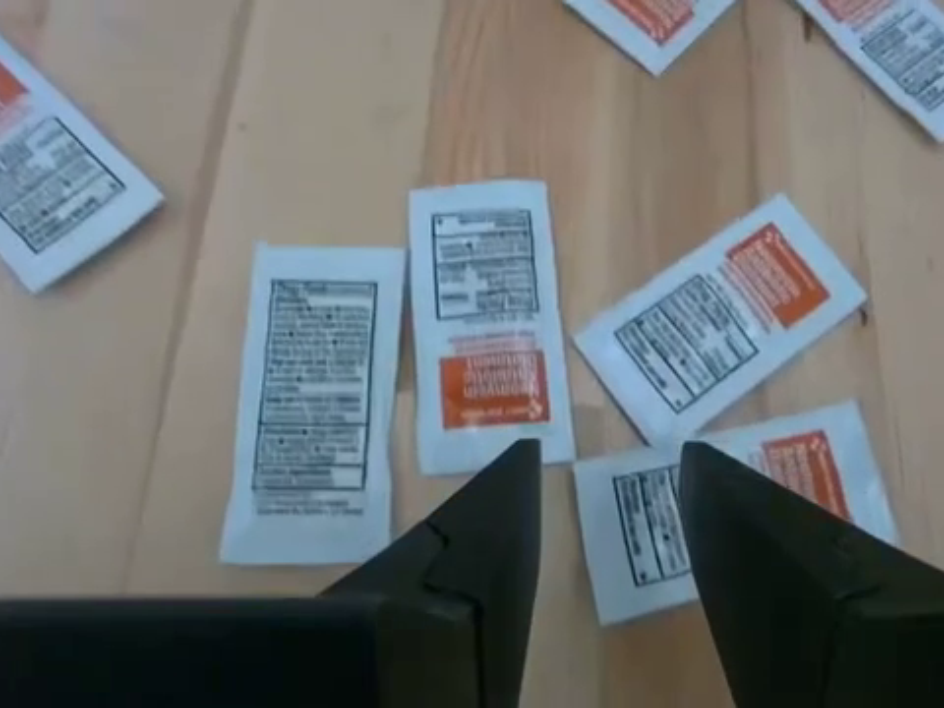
Q1. Suppose a robot must pull the white packet near <46, 187>, not push it, so it ends up further off-centre in the image. Which side of the white packet near <46, 187> should the gripper hold, right or left?
A1. left

Q2. Which half, top or bottom, does the white packet near <46, 187> occupy after the frame is given a three-quarter turn anticlockwise?
A2. top

